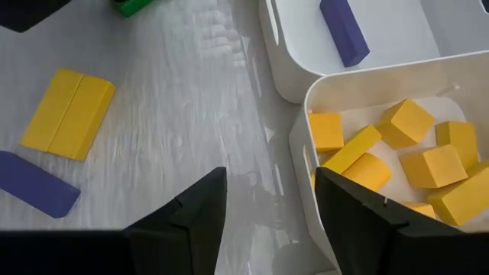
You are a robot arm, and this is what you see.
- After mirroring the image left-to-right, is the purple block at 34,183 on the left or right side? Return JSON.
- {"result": "right"}
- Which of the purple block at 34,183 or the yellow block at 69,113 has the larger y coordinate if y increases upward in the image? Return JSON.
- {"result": "the yellow block"}
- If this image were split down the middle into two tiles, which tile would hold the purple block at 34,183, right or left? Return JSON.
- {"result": "left"}
